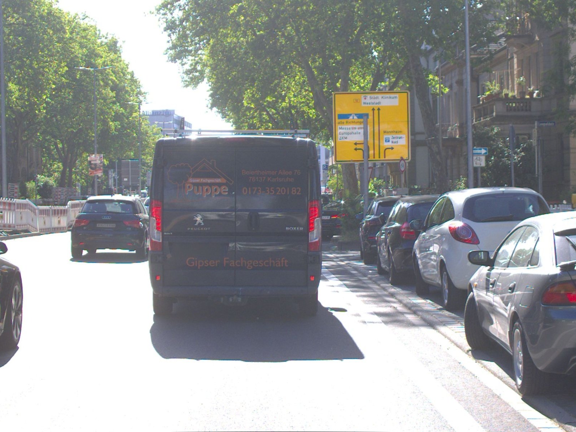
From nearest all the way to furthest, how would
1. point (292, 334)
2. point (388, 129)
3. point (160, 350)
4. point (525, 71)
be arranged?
point (160, 350)
point (292, 334)
point (388, 129)
point (525, 71)

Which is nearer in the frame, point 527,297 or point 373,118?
point 527,297

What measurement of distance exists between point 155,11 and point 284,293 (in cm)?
4521

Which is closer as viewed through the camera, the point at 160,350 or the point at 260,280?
the point at 160,350

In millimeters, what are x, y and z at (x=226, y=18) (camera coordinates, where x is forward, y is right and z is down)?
(57022, -2857, -9090)

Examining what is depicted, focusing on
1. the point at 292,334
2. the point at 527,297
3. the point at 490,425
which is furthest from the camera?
the point at 292,334

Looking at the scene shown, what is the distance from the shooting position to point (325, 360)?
36.9 feet

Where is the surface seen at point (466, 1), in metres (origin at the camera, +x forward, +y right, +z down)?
(41.11, 5.93, -7.10)

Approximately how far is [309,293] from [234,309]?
0.87 metres

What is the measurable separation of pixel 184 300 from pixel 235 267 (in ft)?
2.22

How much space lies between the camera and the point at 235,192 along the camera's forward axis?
13.9m

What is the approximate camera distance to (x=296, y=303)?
46.0 feet

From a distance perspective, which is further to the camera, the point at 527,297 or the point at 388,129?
the point at 388,129

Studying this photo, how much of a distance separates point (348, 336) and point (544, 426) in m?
5.08

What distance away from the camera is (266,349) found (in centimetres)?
1212

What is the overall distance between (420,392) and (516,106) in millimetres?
47004

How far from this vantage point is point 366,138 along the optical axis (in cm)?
5435

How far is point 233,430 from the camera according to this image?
805 centimetres

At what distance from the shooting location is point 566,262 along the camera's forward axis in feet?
29.0

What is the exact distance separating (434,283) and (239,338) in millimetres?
5145

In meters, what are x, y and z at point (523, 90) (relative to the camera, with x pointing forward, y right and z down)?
(62.89, 11.98, -6.31)

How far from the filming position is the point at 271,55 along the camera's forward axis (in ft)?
168

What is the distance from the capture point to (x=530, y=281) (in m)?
9.11
